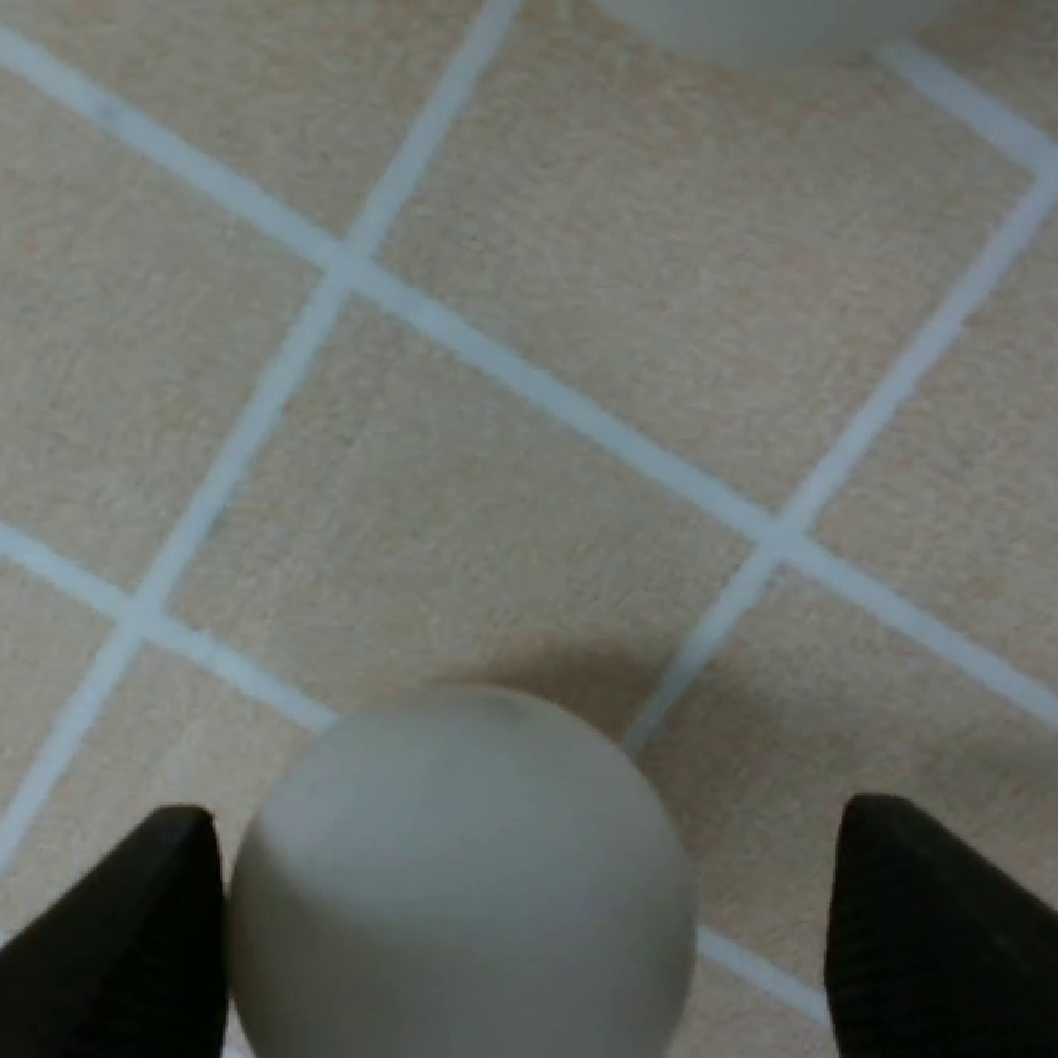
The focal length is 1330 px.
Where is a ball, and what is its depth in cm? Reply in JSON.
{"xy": [465, 905], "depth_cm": 10.0}
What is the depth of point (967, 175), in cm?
11.5
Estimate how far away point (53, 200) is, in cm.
11.8
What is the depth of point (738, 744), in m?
0.132
